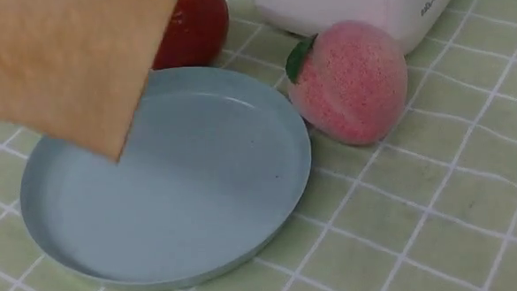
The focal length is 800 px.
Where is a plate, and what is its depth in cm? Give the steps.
Location: (155, 221)
Edge pixels: (50, 256), (294, 109)
Apparent size = sqrt((294 - 50)^2 + (256 - 109)^2) = 285 px
True size ≈ 18.0 cm
Depth = focal length * true size / apparent size = 800 * 18.0 / 285 = 50.5 cm
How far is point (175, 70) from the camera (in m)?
0.578
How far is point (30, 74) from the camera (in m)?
0.377
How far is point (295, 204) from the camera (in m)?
0.477
